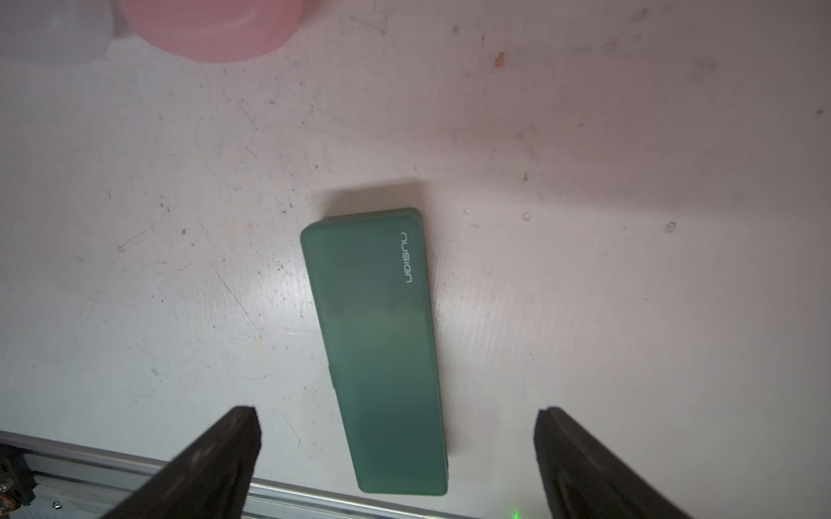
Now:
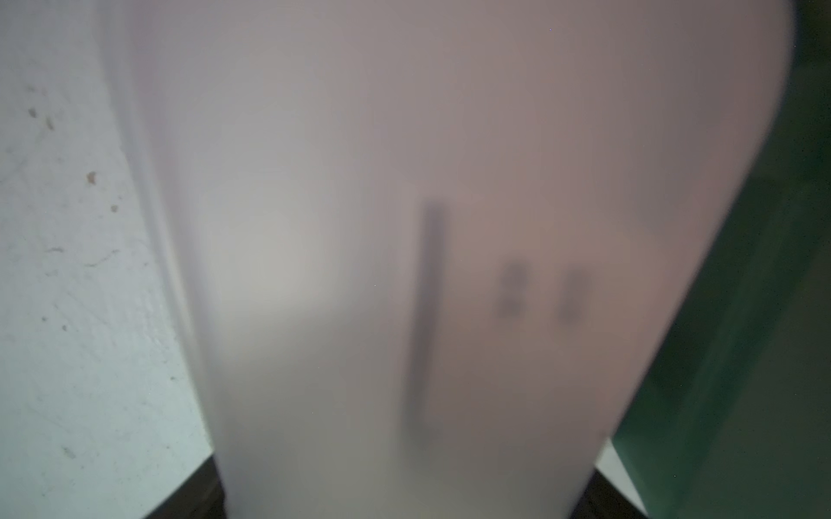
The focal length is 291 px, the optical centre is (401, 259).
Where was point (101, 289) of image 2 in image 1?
[181, 282]
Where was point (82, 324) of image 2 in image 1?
[169, 300]
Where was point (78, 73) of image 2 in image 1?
[179, 192]
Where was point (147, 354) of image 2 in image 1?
[200, 315]
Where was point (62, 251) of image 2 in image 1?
[164, 265]
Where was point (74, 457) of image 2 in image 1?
[156, 376]
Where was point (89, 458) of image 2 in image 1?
[165, 376]
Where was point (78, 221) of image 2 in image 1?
[173, 251]
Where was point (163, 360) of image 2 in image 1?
[208, 318]
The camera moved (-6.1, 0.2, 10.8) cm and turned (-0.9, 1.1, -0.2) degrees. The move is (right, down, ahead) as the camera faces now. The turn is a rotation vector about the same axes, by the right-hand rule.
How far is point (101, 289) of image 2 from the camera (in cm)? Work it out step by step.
Match in image 1: (181, 282)
Lens distortion: small
Without the rotation = (181, 282) rotated by (0.9, -1.1, 0.2) degrees = (172, 277)
Parallax in x = 172 − 101 = 71 px
Pixels from centre = 172 − 401 = -229 px
Depth = (focal length × move right − pixels from centre × move ahead) / parallax = (291 × (-6.1) − (-229) × 10.8) / 71 = (-1775.1 − (-2473.2)) / 71 = 698.1 / 71 = 9.8 cm
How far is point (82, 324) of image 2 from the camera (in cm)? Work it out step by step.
Match in image 1: (169, 300)
Lens distortion: small
Without the rotation = (169, 300) rotated by (0.9, -1.1, 0.2) degrees = (160, 295)
Parallax in x = 160 − 82 = 78 px
Pixels from centre = 160 − 401 = -241 px
Depth = (focal length × move right − pixels from centre × move ahead) / parallax = (291 × (-6.1) − (-241) × 10.8) / 78 = (-1775.1 − (-2602.8)) / 78 = 827.7 / 78 = 10.6 cm
